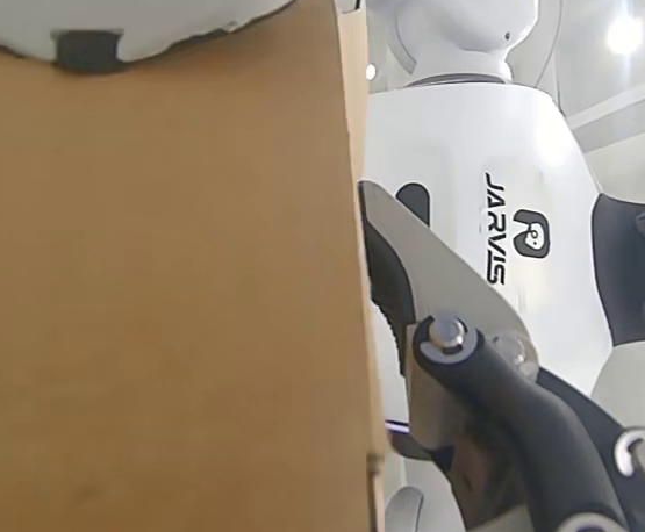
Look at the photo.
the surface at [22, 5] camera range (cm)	7.1
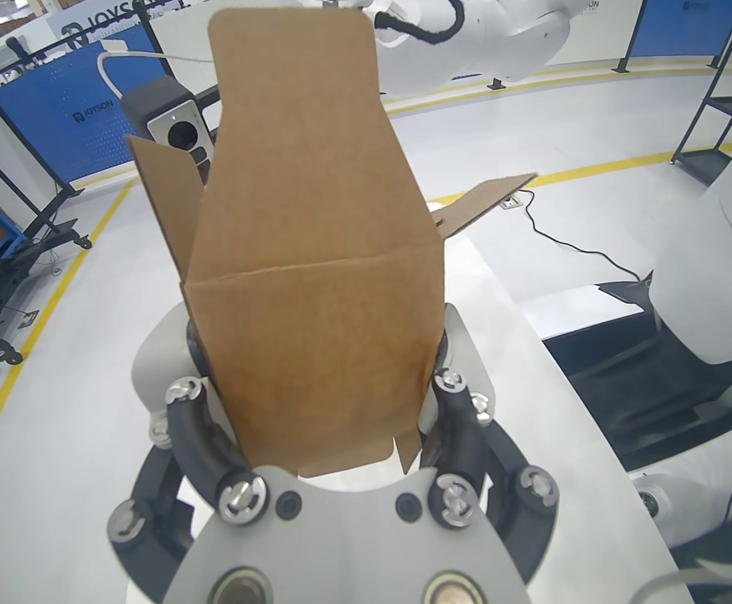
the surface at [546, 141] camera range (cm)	200.7
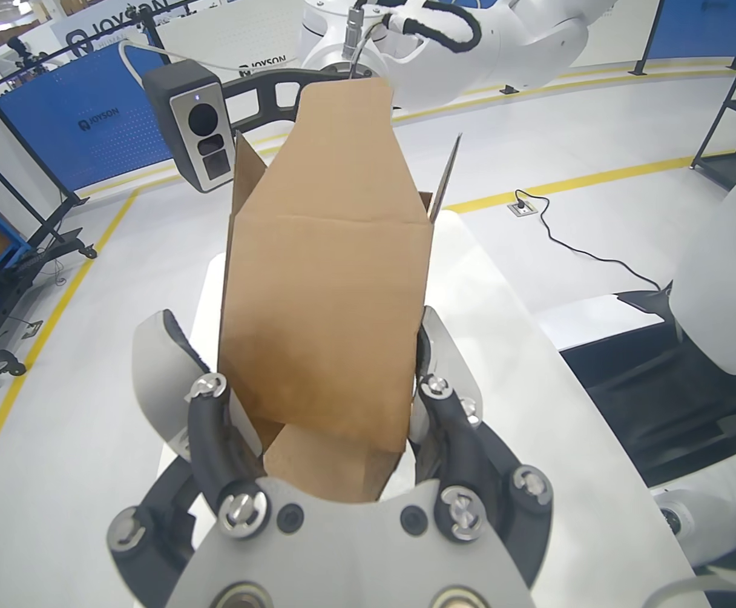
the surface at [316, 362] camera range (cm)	10.0
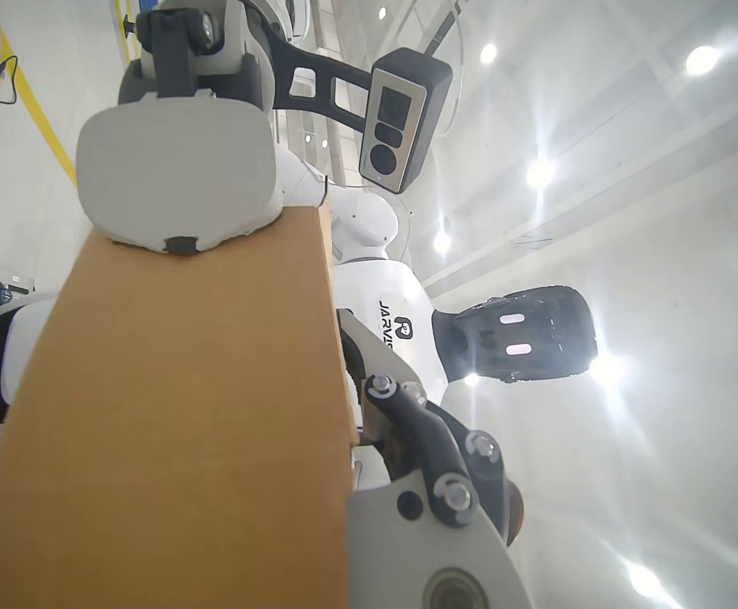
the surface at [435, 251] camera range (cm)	522.7
